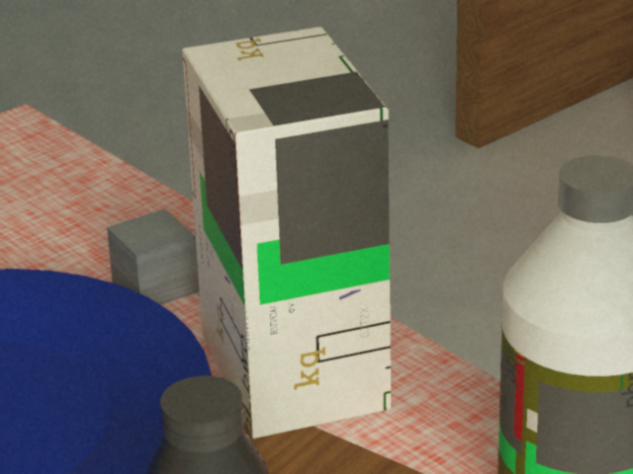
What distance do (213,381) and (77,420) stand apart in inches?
7.40

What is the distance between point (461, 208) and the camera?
2.785 meters

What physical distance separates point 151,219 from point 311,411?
16.2 centimetres

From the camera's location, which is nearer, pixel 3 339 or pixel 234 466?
pixel 234 466

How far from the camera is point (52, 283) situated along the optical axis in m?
0.930

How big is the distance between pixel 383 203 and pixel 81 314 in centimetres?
19.4

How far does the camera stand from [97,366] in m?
0.883

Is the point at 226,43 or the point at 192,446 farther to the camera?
the point at 226,43

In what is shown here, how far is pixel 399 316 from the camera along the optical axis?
253.2cm

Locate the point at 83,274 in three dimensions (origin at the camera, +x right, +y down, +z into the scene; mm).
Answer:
(-123, 20, 967)

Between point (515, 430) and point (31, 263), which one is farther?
point (31, 263)

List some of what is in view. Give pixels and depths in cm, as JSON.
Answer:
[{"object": "box", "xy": [291, 226], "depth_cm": 78.7}]

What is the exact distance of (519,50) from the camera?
292.1 cm

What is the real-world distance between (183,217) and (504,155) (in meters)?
1.953

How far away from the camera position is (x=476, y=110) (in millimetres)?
2916

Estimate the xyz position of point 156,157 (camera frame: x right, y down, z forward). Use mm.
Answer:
(-259, -129, 2956)

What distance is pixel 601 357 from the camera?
0.693 m

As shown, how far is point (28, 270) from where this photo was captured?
3.083 feet
